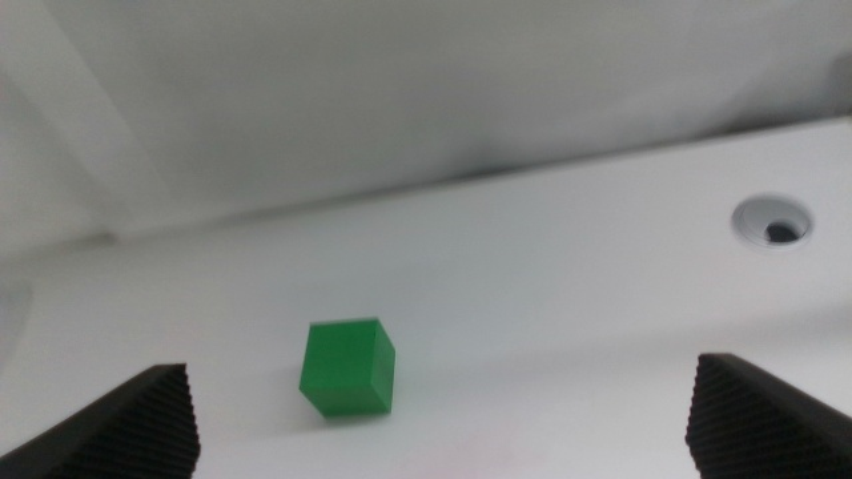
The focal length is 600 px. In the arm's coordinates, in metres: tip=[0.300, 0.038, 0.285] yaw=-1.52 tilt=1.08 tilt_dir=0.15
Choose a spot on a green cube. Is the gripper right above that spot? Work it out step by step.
Green cube: at (348, 369)
Where the gripper would land: below the image
Gap right in the image ≈ -0.100 m
Gap up in the image ≈ 0.144 m
Image right, in the arm's axes = (cos(yaw), sin(yaw)) = (cos(-1.52), sin(-1.52)) = (0.051, -0.999)
Image up, in the arm's axes = (-sin(yaw), cos(yaw)) = (0.999, 0.051)
Move = gap right * image right + gap up * image up = -0.100 * (0.051, -0.999) + 0.144 * (0.999, 0.051) = (0.139, 0.107) m
Target = tip + move = (0.300, 0.038) + (0.139, 0.107) = (0.439, 0.145) m
Length of the move = sqrt(0.139^2 + 0.107^2) = 0.175 m
Lined up (within 0.02 m)? 0.175 >= 0.02, so no
